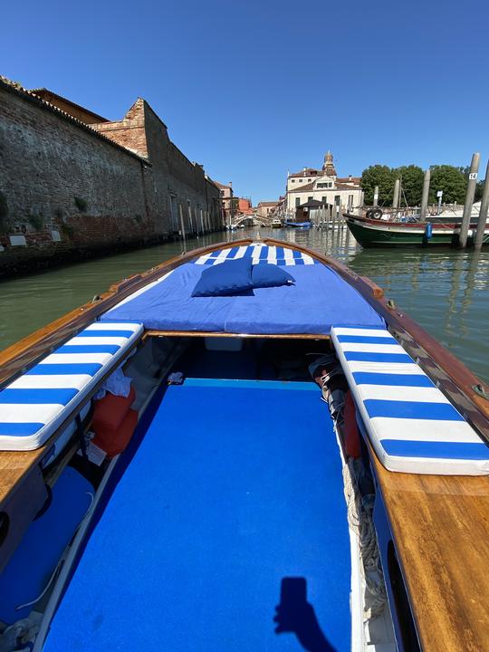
Q1. I'd like to know the distance between the blue pillow seen at (225, 279) and the blue and white striped cushion seen at (258, 255).
A1. 1.67 m.

Q2. I'd like to know the distance between the surface at (283, 549) and the surface at (268, 512).
A2. 0.15 m.

Q3. I'd like to know the distance between the surface at (166, 445) and the surface at (418, 560).
A3. 1.22 m.

Q4. Is it the blue and white striped cushion seen at (258, 255) or the blue pillow seen at (225, 279) that's closer to the camera?
A4. The blue pillow.

Q5. Tell me whether the surface at (166, 445) is closer to the camera than the surface at (268, 512). Return a boolean.
A5. False

Q6. What depth would a depth sensor at the camera report for the surface at (283, 549)?
A6. 1.43 m.

Q7. Tell me the distance from the camera to the surface at (418, 560).
A7. 0.95 m.

